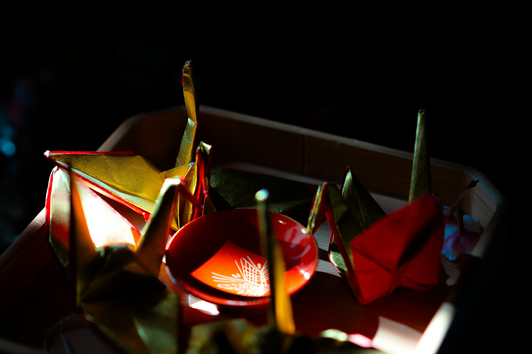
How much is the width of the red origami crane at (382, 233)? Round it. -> 3 inches
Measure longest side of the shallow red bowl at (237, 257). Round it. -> 3 inches
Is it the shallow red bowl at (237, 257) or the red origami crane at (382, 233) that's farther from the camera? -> the shallow red bowl
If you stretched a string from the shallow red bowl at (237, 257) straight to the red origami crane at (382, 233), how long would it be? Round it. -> 3 inches
